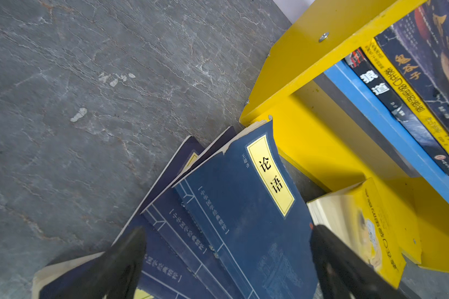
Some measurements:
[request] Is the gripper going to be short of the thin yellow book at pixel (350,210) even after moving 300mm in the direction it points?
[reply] No.
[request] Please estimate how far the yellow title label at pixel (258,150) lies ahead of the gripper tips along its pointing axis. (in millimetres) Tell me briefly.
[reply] About 124mm along the axis.
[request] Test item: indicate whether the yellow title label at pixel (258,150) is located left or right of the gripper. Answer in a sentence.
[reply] For the yellow title label at pixel (258,150), it's right.
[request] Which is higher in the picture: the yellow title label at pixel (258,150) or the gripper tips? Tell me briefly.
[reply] The yellow title label at pixel (258,150) is higher in the picture.
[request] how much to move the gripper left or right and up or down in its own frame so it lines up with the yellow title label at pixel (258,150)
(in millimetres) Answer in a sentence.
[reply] The in-plane displacement from the gripper axis to the yellow title label at pixel (258,150) amounts to 43mm right and 27mm down.
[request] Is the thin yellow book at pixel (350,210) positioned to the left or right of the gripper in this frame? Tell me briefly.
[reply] Going by the photo, right.
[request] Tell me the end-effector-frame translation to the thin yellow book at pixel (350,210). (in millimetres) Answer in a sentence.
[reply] Using the gripper's own axes, the move from the fingertips to the thin yellow book at pixel (350,210) is 174mm right, 114mm down and 117mm forward.
